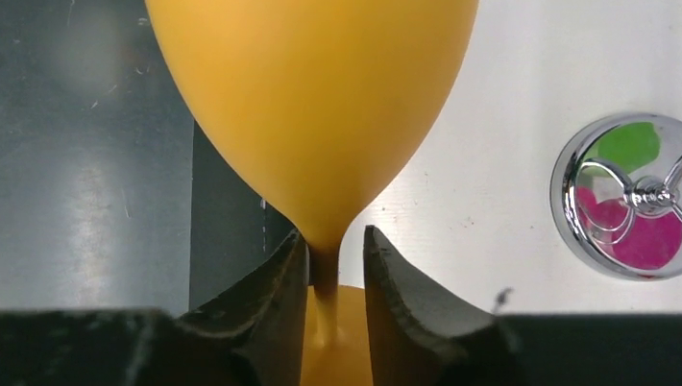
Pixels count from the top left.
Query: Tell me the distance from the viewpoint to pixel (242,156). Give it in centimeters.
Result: I'd say 10.7 centimeters.
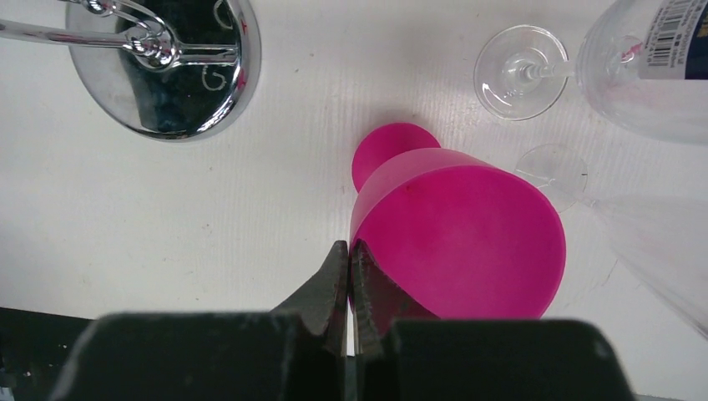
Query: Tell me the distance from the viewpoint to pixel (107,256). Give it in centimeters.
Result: I'd say 34.8 centimeters.
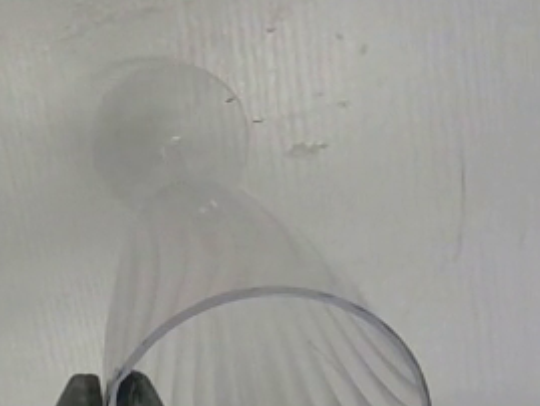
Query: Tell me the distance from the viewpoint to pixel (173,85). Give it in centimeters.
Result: I'd say 37.1 centimeters.
